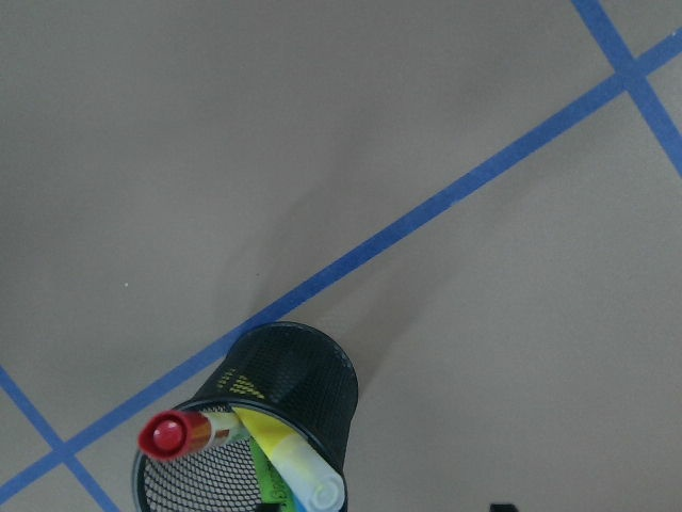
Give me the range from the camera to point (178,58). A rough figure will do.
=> 26 cm
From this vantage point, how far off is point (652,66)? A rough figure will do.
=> 24 cm
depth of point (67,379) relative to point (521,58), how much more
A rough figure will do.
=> 7 cm
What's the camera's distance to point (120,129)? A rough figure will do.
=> 27 cm
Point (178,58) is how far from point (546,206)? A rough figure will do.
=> 21 cm
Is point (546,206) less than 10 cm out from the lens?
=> no
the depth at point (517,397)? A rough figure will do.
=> 28 cm
